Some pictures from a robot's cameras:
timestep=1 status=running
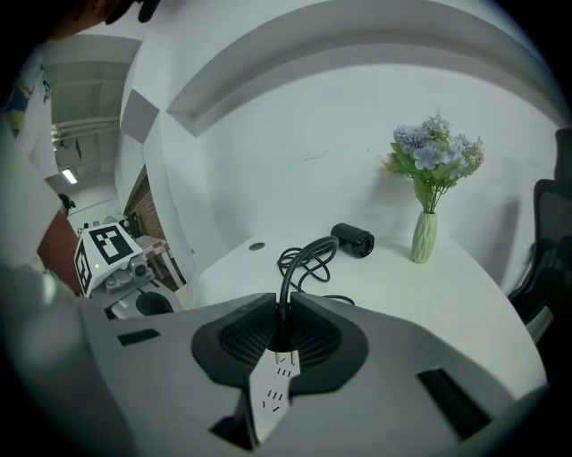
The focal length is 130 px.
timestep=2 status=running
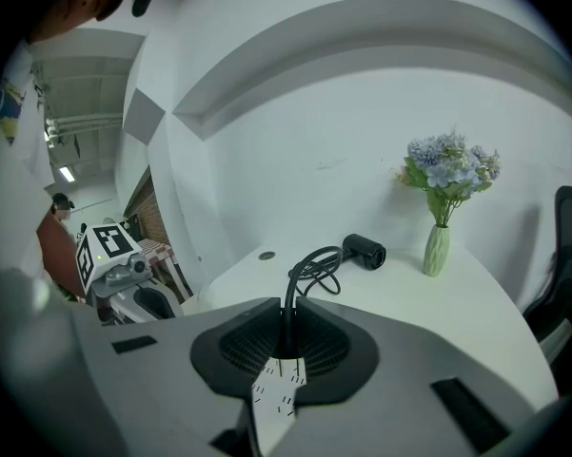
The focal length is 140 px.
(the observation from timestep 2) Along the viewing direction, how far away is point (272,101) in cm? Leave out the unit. 42.7
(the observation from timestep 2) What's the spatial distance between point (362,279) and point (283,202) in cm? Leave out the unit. 37.9
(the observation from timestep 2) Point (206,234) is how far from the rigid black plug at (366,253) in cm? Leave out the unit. 71.3
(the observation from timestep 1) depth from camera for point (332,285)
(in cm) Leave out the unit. 27.6
